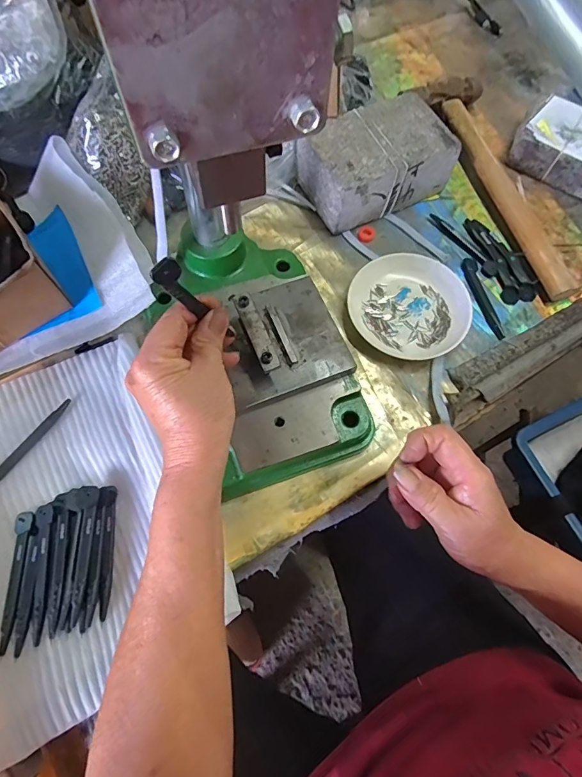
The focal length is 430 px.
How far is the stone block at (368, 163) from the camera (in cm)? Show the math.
Edges: (305, 196), (449, 129)
Physical span ≈ 17.6 cm
Span in the image = √((449 − 305)² + (196 − 129)²) = 159 px
Depth = focal length × physical span ÷ span in the image = 430 × 17.6 ÷ 159 = 47.6 cm
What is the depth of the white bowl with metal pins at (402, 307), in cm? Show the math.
Edges: (346, 307), (473, 307)
Physical span ≈ 12.7 cm
Span in the image = 473 − 346 = 127 px
Depth = focal length × physical span ÷ span in the image = 430 × 12.7 ÷ 127 = 43.0 cm
